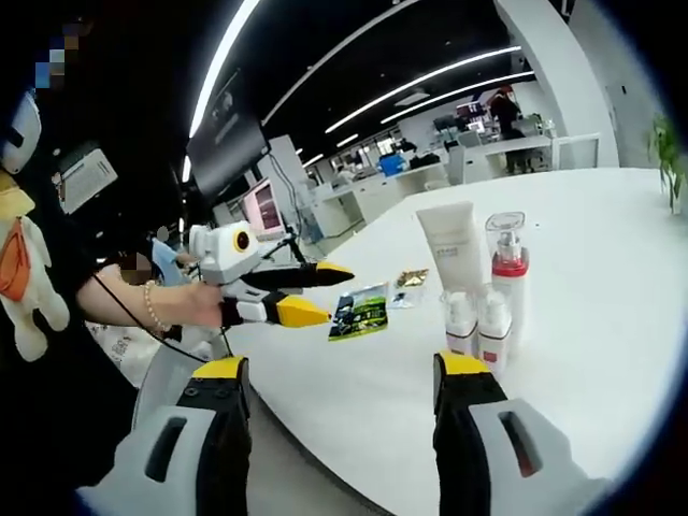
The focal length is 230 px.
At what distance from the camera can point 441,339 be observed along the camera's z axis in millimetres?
289

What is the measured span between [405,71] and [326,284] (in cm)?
485.7

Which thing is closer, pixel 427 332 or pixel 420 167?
pixel 427 332

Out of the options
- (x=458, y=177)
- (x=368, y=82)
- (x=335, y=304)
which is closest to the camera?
(x=335, y=304)

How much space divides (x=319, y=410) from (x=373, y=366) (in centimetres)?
10.1

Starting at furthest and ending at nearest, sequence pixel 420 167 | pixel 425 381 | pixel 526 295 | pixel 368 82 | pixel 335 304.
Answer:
pixel 368 82 > pixel 420 167 > pixel 335 304 > pixel 425 381 > pixel 526 295

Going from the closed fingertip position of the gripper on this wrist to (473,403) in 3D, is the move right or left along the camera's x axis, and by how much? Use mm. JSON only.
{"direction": "right", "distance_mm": 38}

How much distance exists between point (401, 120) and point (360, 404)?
6.022 metres

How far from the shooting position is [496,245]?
0.568ft

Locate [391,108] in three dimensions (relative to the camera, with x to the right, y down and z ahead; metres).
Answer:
(1.278, -3.765, 4.672)

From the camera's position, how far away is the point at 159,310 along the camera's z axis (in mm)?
255

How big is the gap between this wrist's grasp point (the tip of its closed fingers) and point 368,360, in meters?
0.217

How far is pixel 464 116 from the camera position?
12.348 ft

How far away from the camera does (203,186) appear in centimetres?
95.0

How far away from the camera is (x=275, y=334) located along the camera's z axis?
0.501 meters

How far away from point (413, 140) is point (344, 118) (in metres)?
1.766

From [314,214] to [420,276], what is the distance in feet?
12.258

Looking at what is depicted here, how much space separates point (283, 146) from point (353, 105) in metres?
1.852

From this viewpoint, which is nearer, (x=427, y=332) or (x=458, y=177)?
(x=427, y=332)

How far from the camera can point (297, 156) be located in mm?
4621

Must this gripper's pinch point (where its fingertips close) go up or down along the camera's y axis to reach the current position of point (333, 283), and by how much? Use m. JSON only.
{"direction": "up", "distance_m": 0.026}

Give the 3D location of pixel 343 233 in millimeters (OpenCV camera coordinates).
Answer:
(53, -455, 4093)

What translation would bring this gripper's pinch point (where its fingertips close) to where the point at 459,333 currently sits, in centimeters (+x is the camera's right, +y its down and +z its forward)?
(10.0, 1.5, 5.6)

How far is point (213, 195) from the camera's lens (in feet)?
3.057

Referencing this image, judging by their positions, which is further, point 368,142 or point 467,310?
point 368,142

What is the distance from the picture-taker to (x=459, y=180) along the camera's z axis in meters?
1.813

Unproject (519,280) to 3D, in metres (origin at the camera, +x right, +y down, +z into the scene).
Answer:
(0.162, 0.019, 0.159)
